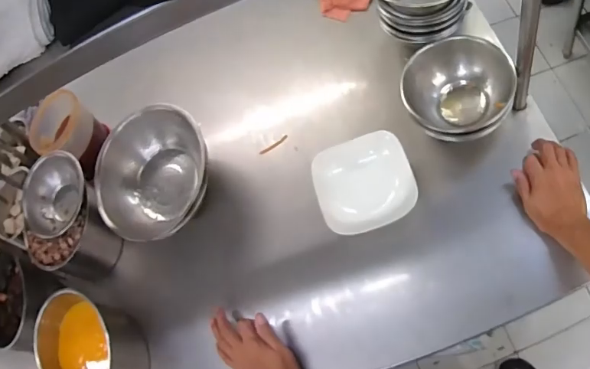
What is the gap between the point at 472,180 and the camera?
705mm

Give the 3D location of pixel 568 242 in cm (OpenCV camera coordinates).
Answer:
(35.9, 9.0, 55.5)

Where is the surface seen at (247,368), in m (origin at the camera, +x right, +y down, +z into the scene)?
(-0.091, 0.276, 0.680)

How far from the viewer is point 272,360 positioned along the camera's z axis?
0.65 meters

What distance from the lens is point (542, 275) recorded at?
23.26 inches

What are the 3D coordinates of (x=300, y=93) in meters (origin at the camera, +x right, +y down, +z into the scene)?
(0.008, -0.173, 0.901)

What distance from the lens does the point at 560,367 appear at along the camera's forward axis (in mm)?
1217

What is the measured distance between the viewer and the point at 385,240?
0.74m

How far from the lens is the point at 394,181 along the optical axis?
2.284 ft

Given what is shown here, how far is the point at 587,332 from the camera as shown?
113.1 cm

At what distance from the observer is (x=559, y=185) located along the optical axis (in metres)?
0.59

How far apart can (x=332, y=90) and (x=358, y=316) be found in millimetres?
416

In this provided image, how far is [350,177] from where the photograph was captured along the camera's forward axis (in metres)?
0.72
